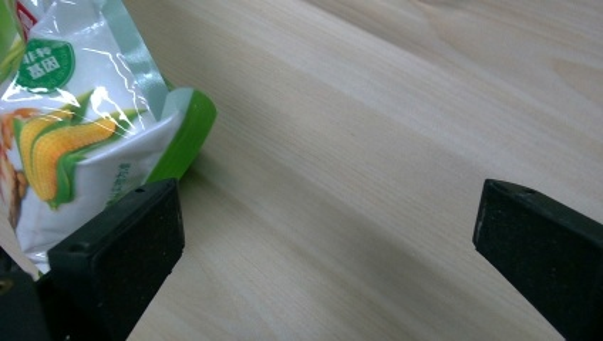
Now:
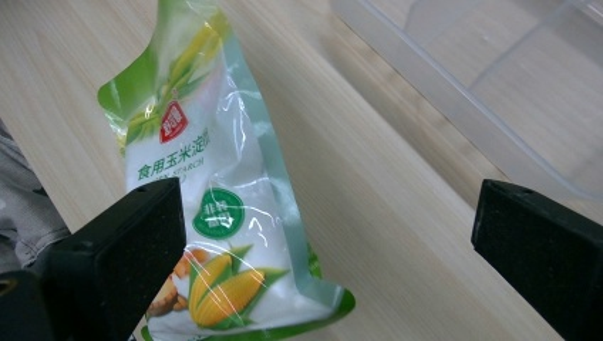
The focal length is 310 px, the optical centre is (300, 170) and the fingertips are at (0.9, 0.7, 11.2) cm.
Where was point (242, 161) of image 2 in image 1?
[69, 5]
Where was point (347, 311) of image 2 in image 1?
[209, 125]
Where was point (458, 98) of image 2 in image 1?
out of view
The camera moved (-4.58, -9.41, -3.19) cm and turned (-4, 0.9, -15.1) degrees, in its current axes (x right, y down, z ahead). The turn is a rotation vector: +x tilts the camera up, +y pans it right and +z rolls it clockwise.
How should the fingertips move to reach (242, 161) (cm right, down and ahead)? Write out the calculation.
Match in image 1: (69, 5)
Lens distortion: small
Without the rotation = (69, 5) rotated by (4, -0.9, 15.1) degrees = (107, -85)
Disparity in y = -85 - 161 = -246 px
Pixels from centre = -85 - 170 = -255 px
Depth = (focal length * move down - pixels from centre * move ahead) / disparity = (310 * (-9.41) - (-255) * (-3.19)) / (-246) = (-2917.1 - 813.45) / (-246) = -3730.55 / (-246) = 15.2 cm
Right of the camera = (x - centre x) * depth / focal length = (242 - 300) * 15.2 / 310 = -2.8 cm
Down from the camera = (y - centre y) * depth / focal length = (161 - 170) * 15.2 / 310 = -0.4 cm
From the fingertips = (right, down, depth) - fingertips = (-2.8, -0.4, 15.2) - (0.9, 0.7, 11.2) = (-3.7, -1.1, 4.0) cm
Between the fingers? no
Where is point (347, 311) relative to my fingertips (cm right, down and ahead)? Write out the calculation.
Match in image 1: (209, 125)
Lens distortion: small
Without the rotation = (209, 125) rotated by (4, -0.9, 15.1) degrees = (220, 79)
Disparity in y = 79 - 311 = -232 px
Pixels from centre = 79 - 170 = -91 px
Depth = (focal length * move down - pixels from centre * move ahead) / disparity = (310 * (-9.41) - (-91) * (-3.19)) / (-232) = (-2917.1 - 290.29) / (-232) = -3207.39 / (-232) = 13.8 cm
Right of the camera = (x - centre x) * depth / focal length = (347 - 300) * 13.8 / 310 = 2.1 cm
Down from the camera = (y - centre y) * depth / focal length = (311 - 170) * 13.8 / 310 = 6.3 cm
From the fingertips = (right, down, depth) - fingertips = (2.1, 6.3, 13.8) - (0.9, 0.7, 11.2) = (1.2, 5.6, 2.6) cm
Between the fingers? no
